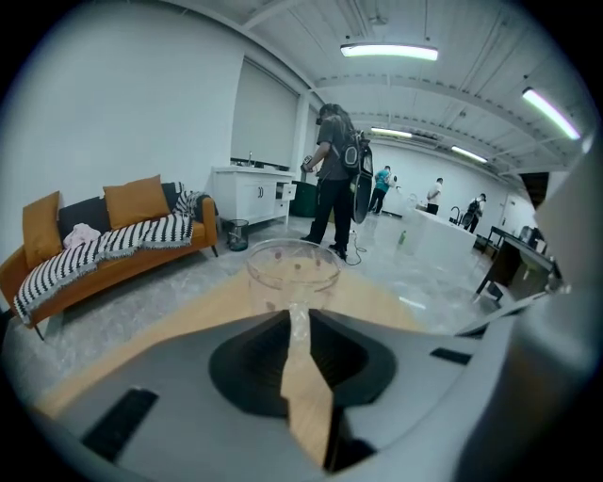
What's the 3D distance the spot at pixel (375, 280) to the spot at pixel (181, 151) in centimetres?
Answer:
around 220.5 cm
What's the 3D distance the spot at pixel (380, 200) to the spot at pixel (227, 195) in centimetres?
Answer:
around 419.1 cm
What's the 3D distance the spot at pixel (365, 347) to the spot at pixel (267, 235) in centimetres?
Answer:
around 173.5 cm
If you measured from the camera, how much farther would the spot at pixel (267, 235) be than the spot at pixel (375, 280) in centimetres?
Answer:
around 59.3 cm
Which object lies further away from the lens, the spot at pixel (227, 195) or the spot at pixel (380, 200)?
Answer:
the spot at pixel (380, 200)
Would the spot at pixel (349, 177) be farther from the viewpoint than the spot at pixel (365, 347)? (yes/no)
Answer:
yes
